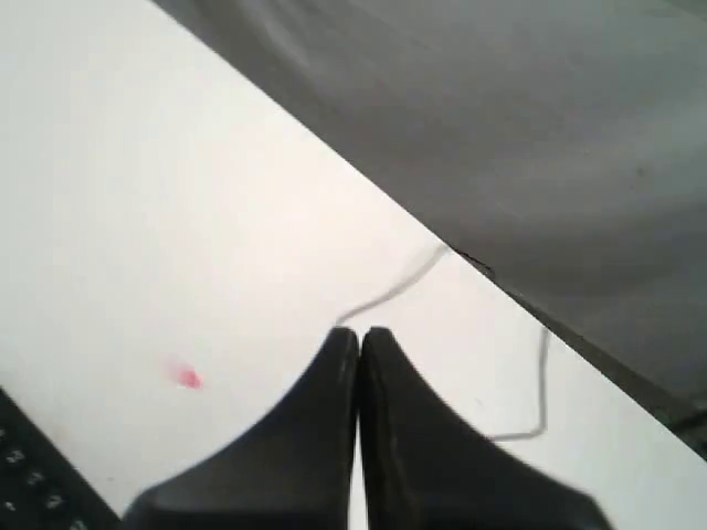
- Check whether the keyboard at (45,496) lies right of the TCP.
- No.
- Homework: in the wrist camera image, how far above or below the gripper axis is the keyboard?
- Down by 7.6 inches.
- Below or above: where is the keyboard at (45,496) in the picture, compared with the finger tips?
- Below.
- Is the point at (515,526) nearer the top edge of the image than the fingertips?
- No.
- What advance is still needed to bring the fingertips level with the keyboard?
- 6.5 inches.
